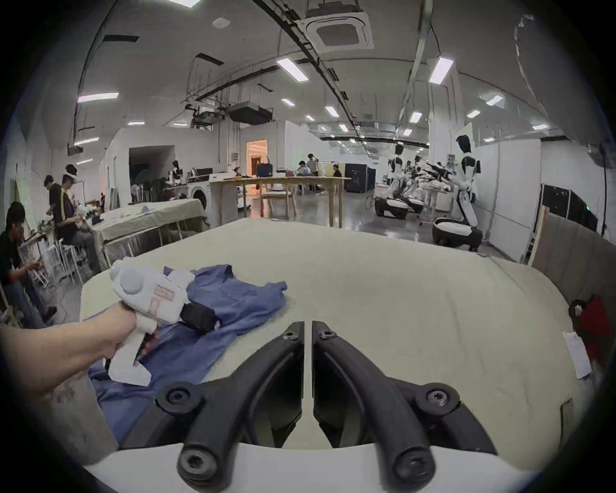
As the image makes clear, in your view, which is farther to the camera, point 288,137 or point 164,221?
point 288,137

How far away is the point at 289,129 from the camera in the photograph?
20.348 ft

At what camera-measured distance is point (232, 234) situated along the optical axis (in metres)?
0.928

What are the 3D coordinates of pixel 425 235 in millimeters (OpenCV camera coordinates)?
(1854, -183, 2499)

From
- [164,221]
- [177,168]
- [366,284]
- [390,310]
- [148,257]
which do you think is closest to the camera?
[390,310]

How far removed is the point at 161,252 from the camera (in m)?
0.688

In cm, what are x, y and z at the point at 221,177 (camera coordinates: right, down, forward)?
(-123.2, -98.3, 227.8)

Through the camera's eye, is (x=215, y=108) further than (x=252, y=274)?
Yes

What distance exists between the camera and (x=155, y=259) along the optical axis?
61.5cm

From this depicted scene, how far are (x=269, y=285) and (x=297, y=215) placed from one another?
3244mm

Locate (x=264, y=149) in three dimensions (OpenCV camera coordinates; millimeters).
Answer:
(-1812, -4058, 6755)

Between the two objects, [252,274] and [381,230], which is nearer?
[252,274]

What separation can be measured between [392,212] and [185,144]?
7535mm

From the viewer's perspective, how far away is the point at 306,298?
0.439 m

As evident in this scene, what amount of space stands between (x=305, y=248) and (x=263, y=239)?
22.7cm

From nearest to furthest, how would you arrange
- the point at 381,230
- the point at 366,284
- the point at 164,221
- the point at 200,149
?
the point at 366,284 → the point at 164,221 → the point at 381,230 → the point at 200,149

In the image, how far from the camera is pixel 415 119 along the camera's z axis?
4.875 metres

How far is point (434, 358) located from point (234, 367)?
359mm

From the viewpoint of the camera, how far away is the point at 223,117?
5.751 metres

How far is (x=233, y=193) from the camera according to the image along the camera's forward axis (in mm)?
2621

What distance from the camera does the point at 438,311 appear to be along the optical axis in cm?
36.4

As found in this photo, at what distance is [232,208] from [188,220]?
990mm

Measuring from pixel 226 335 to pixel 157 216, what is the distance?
63.39 inches
